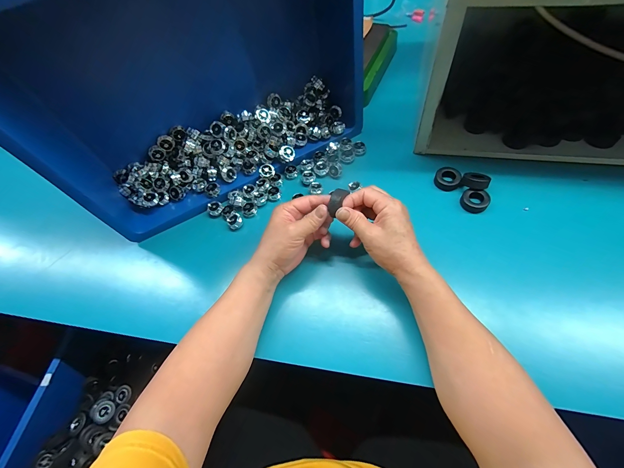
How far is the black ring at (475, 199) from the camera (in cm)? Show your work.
Opposite edges: (459, 200), (490, 200)
True span ≈ 4.6 cm
Span in the image = 490 - 459 = 31 px
Focal length ≈ 280 px
Depth = focal length * true span / span in the image = 280 * 4.6 / 31 = 41.5 cm
